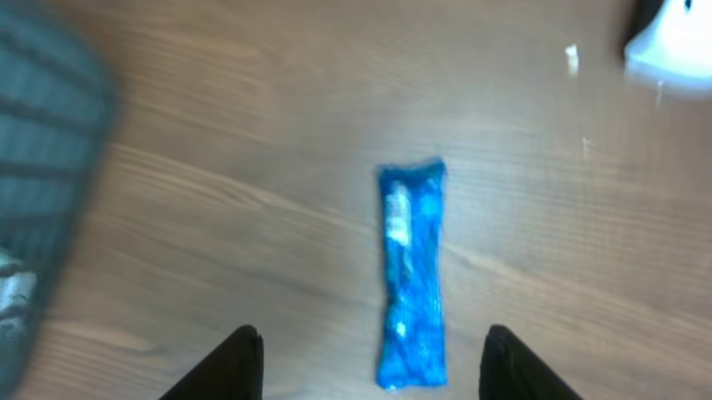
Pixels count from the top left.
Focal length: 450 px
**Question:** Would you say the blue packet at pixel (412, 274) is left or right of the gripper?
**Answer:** Right

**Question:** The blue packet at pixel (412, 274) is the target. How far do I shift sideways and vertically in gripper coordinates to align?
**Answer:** 0.040m to the right and 0.157m down

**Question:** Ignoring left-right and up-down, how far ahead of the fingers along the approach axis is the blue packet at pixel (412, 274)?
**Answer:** Around 0.239m

